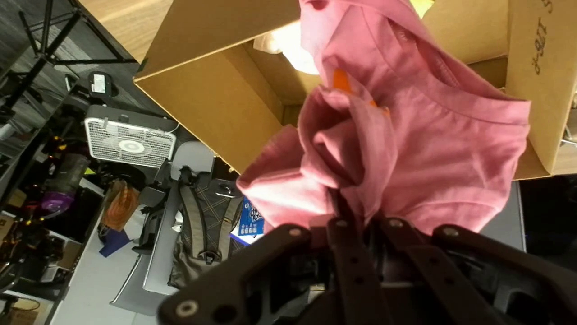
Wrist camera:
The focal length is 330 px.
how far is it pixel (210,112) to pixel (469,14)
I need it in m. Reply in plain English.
The vector from pixel (210,112) to pixel (469,14) has a length of 0.453 m.

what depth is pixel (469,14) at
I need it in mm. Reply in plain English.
The range from the camera to pixel (469,14) is 546 mm.

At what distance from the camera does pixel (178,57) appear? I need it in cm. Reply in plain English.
Pixel (178,57) appears at a camera distance of 38.4 cm.

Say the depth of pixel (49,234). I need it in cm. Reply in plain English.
The camera is separated from pixel (49,234) by 245.6 cm.

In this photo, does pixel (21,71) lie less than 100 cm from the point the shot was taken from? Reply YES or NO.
NO

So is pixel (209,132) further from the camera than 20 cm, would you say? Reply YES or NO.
YES

